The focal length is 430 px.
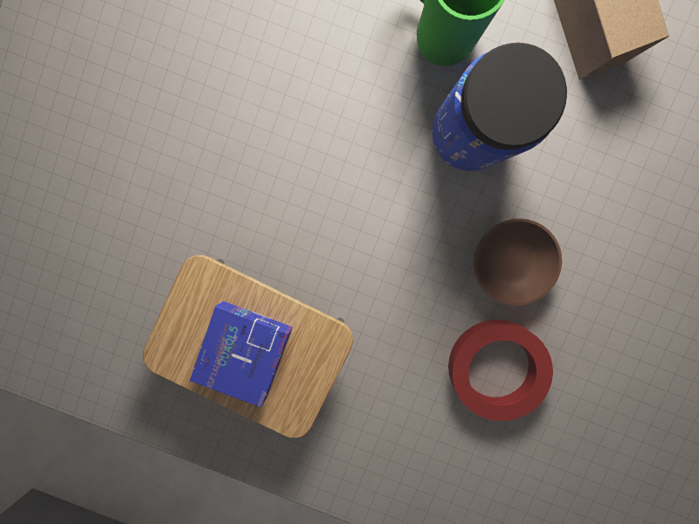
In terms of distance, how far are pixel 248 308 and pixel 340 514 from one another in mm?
294

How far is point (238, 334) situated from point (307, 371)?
0.084 meters

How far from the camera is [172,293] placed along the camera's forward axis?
45.4cm

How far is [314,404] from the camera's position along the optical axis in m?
0.461

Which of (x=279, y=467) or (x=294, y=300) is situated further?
(x=279, y=467)

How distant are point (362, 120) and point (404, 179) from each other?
81 millimetres

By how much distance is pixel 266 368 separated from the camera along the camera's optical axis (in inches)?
16.97

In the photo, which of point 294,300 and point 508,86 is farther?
point 294,300

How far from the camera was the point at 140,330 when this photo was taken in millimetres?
523

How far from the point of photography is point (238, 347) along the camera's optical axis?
0.430m

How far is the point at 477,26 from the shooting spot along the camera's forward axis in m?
0.387

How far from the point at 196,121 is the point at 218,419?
0.355 metres

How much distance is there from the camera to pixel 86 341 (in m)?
0.526

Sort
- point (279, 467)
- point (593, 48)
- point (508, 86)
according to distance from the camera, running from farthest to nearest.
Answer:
point (279, 467) → point (593, 48) → point (508, 86)

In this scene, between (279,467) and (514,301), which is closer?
(514,301)

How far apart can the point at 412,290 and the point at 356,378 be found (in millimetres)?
126

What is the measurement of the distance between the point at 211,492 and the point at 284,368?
0.969 metres

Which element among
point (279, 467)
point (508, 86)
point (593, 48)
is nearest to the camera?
point (508, 86)

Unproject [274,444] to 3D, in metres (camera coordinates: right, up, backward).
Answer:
(-0.091, -0.223, -0.532)

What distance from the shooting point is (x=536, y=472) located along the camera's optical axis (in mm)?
525

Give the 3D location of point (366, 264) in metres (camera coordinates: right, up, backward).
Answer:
(0.020, -0.003, -0.507)

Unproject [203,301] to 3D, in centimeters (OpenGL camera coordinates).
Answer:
(-15.3, -4.2, -45.4)

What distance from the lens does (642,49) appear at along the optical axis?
42.8 cm
